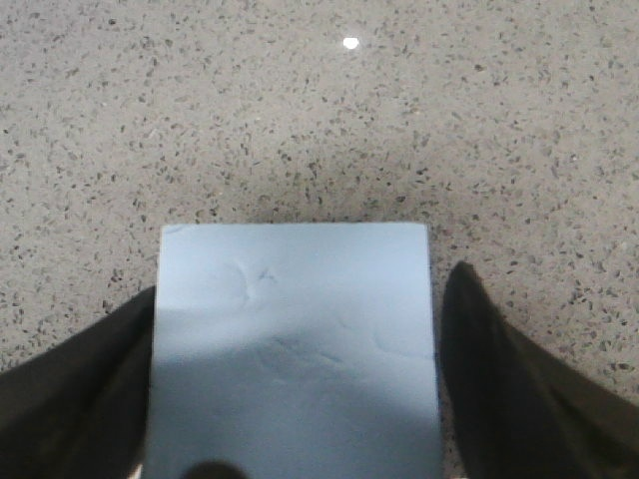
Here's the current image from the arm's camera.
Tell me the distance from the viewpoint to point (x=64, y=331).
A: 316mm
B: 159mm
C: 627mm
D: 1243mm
B
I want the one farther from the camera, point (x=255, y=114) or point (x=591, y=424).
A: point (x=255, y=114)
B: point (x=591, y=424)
A
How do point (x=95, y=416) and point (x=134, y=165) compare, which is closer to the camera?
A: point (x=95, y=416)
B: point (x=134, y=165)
A
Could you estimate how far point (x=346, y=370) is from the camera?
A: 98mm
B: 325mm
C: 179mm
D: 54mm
A
